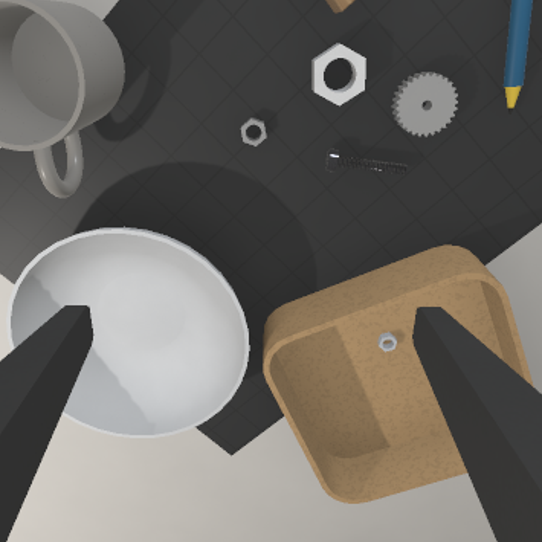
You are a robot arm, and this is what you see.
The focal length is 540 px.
Operator: Which has more distance from the camera: the marker at pixel (521, 9) or the bowl at pixel (141, 329)? Format: JSON
Robot: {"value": "bowl"}
Operator: What's the depth to the mug at pixel (31, 77)? (Unit: centimeters) Format: JSON
Robot: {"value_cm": 35.1}
Operator: Roughly how far is the marker at pixel (521, 9) from the spot at (408, 219) in the actual scene? (Unit: centimeters) Format: JSON
Robot: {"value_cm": 14.6}
Operator: So how far away from us is the gear at pixel (434, 107) in this picture? (Unit: centimeters) Format: JSON
Robot: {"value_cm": 35.3}
Operator: is the camera less than 20 cm away from the nut at pixel (254, 122)
Format: JSON
Robot: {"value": false}
Operator: Is the spot at (408, 219) or the spot at (307, 478) the nearer one? Format: JSON
Robot: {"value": "spot at (408, 219)"}
Operator: Tell me how far it is between the bowl at pixel (141, 329) and the spot at (238, 164). (Unit: centimeters) Format: JSON
Robot: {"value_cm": 15.6}
